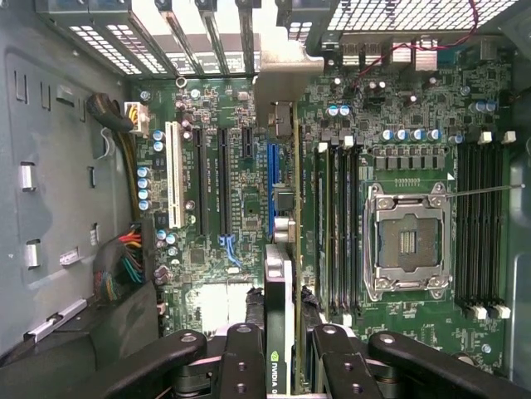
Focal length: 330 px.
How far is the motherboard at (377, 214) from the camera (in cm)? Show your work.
True size ≈ 30.0 cm
Edges: (154, 219), (502, 212)
Size in the image = √((502 - 154)² + (219 - 212)²) = 348 px
Distance = focal length · true size / size in the image = 330 · 30.0 / 348 = 28.4 cm
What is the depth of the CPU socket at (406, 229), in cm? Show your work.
True size ≈ 8.3 cm
Edges: (406, 195), (407, 290)
Size in the image = √((407 - 406)² + (290 - 195)²) = 95 px
Distance = focal length · true size / size in the image = 330 · 8.3 / 95 = 28.8 cm
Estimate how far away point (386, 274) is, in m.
0.282
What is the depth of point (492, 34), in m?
0.242
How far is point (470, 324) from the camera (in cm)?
29.1
